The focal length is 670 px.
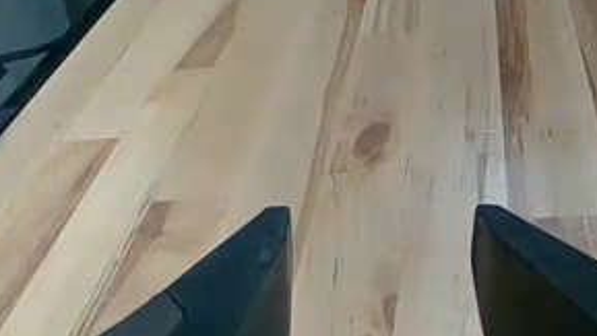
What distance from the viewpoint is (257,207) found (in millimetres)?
325

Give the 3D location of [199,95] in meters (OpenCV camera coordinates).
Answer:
(-0.061, -0.045, 0.419)

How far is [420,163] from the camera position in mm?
320

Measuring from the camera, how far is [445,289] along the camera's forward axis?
26.2 centimetres

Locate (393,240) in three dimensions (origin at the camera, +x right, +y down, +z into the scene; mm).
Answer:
(41, 30, 288)

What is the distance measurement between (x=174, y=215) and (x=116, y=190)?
1.82 inches

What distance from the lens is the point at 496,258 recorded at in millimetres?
94

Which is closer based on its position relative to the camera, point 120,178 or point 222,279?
point 222,279

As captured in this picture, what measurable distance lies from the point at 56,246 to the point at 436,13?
265 millimetres

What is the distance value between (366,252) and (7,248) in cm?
18.7

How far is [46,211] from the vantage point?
1.191 feet

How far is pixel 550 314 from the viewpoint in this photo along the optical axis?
78mm

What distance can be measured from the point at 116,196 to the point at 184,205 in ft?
0.145

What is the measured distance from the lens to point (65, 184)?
0.380 meters

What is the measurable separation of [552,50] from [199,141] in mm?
203

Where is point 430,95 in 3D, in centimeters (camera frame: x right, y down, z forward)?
(7.2, -3.9, 36.0)

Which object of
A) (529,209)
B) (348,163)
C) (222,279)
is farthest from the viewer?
(348,163)

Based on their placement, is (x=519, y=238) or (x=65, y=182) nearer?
(x=519, y=238)

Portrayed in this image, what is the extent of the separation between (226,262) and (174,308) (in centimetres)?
1.3

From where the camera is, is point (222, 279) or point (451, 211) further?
point (451, 211)

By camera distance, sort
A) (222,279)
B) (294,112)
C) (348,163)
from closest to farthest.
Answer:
(222,279) < (348,163) < (294,112)

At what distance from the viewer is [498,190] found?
0.294 m

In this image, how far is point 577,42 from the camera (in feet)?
1.193
